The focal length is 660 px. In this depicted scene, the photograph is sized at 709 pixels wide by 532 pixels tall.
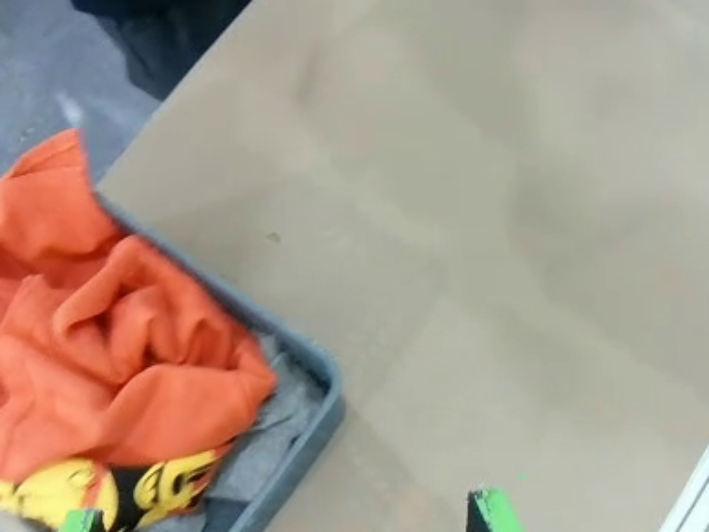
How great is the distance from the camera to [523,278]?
541 millimetres

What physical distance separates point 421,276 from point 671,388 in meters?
0.231

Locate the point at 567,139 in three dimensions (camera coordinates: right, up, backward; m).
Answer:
(0.196, 0.116, -0.578)

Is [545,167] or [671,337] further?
[545,167]

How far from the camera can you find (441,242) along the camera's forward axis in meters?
0.558

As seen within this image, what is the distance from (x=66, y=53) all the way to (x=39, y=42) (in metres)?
0.139

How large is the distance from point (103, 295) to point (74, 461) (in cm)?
11.1

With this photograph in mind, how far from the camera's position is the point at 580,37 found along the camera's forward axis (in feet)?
2.014

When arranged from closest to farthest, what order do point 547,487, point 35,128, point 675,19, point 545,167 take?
point 547,487 < point 545,167 < point 675,19 < point 35,128

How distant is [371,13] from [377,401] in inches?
15.28

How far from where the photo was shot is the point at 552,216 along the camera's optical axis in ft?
1.822

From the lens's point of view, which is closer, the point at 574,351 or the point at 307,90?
the point at 574,351

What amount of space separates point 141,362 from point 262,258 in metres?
0.178

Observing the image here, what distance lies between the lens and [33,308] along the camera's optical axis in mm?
400

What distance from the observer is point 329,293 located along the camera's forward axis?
55.4cm

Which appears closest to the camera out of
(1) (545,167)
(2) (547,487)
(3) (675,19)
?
(2) (547,487)

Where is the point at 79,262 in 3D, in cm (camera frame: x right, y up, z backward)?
(-21.7, 0.5, -49.3)

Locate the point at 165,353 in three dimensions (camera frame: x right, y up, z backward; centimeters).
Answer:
(-12.6, -5.8, -42.6)

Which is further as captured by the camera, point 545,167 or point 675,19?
point 675,19

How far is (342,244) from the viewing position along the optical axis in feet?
1.862

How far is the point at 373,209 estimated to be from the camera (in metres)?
0.574

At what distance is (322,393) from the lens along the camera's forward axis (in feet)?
1.675

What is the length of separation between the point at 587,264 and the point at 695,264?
0.335 feet
